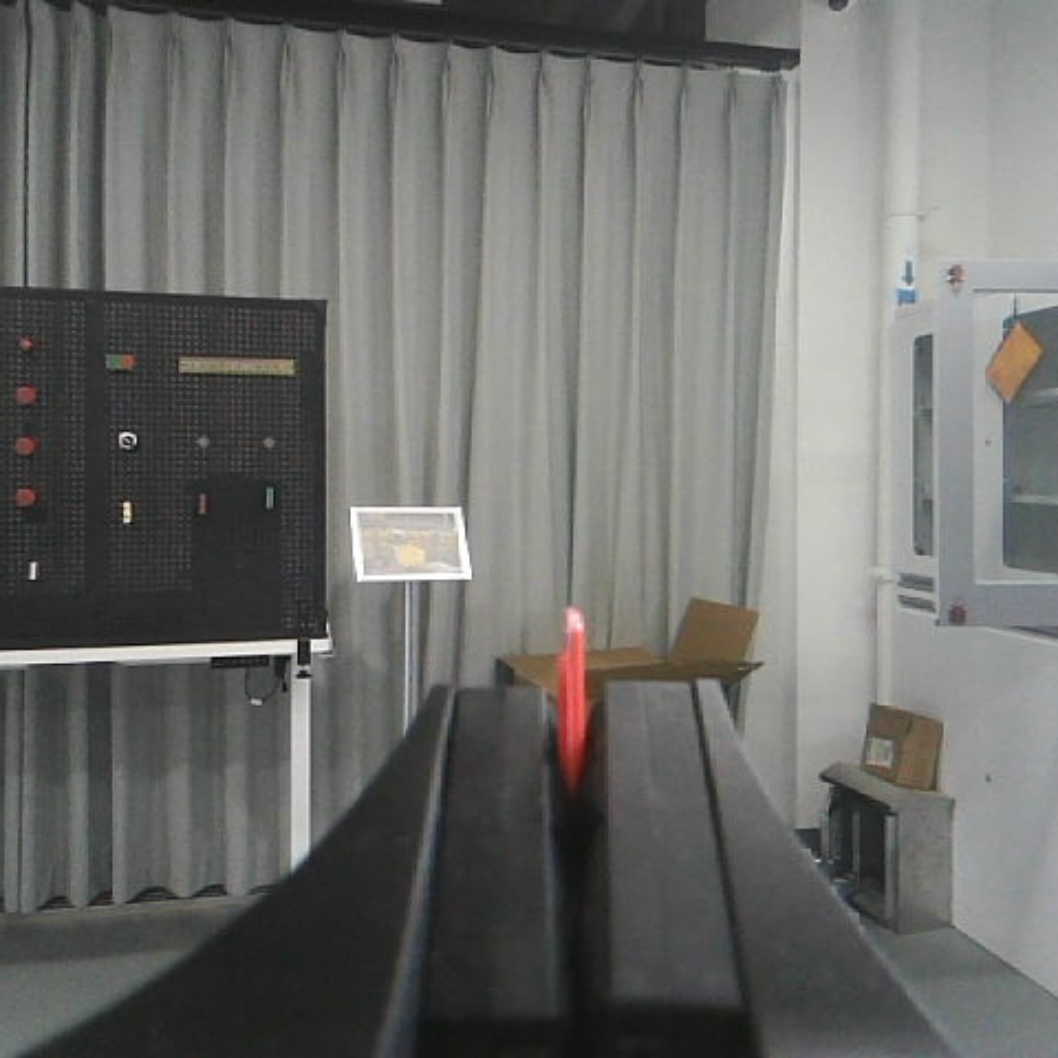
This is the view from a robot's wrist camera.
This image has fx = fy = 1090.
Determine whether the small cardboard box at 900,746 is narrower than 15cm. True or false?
False.
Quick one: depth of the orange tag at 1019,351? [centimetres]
243.4
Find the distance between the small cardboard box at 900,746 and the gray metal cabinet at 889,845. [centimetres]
26.1
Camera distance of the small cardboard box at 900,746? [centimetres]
298.2
